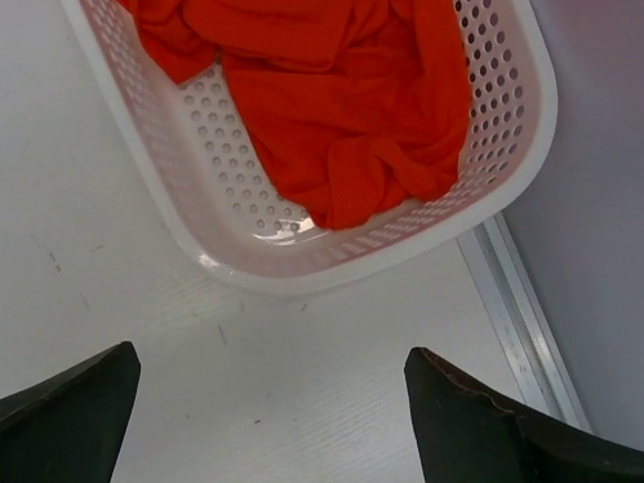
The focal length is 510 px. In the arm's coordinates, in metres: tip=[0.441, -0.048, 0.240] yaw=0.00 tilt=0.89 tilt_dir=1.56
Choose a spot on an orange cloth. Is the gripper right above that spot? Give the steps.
Orange cloth: pixel (347, 79)
Spot straight below the gripper: (278, 325)
Error right in the picture ~ 0.046 m
Error up in the picture ~ 0.166 m
Picture right, in the arm's axes = (cos(yaw), sin(yaw)) = (cos(0.00), sin(0.00)) = (1.000, 0.000)
Picture up, in the arm's axes = (-sin(yaw), cos(yaw)) = (0.000, 1.000)
Move = error right * picture right + error up * picture up = 0.046 * (1.000, 0.000) + 0.166 * (0.000, 1.000) = (0.046, 0.166) m
New position = tip + move = (0.441, -0.048) + (0.046, 0.166) = (0.487, 0.118) m
Length of the move = sqrt(0.046**2 + 0.166**2) = 0.172 m
Lined up (within 0.02 m)? 0.172 >= 0.02, so no
